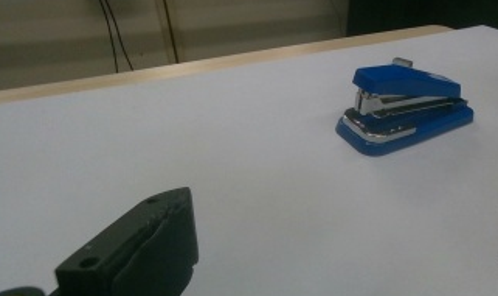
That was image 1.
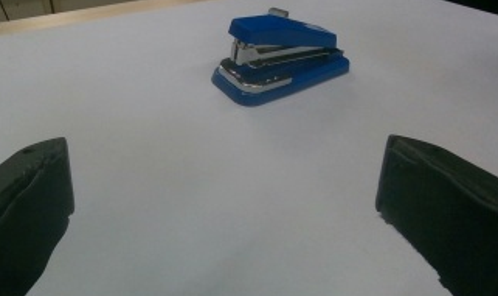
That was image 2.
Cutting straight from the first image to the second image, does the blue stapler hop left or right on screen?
left
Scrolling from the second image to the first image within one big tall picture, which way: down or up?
up
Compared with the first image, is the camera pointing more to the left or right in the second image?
right
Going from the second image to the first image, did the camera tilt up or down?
up
